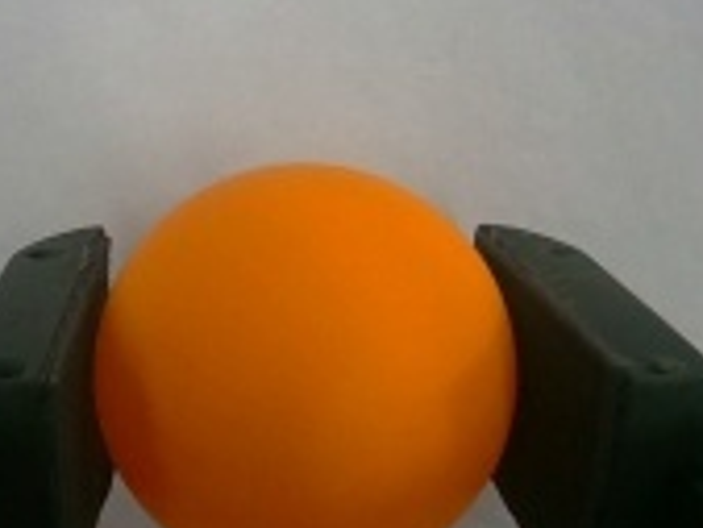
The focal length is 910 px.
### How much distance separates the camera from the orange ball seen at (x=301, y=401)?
7.9 centimetres.

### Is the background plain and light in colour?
Yes, the background is a plain light grey.

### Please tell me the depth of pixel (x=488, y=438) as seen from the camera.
8.7 centimetres.

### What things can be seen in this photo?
There is an orange ball, two dark gripper jaws and a plain light grey surface.

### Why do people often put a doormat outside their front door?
It lets people wipe dirt and water off their shoes before they come inside.

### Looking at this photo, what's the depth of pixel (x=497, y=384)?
8.8 centimetres.

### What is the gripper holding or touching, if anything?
an orange ball

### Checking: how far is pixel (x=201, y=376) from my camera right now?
8.0 centimetres.

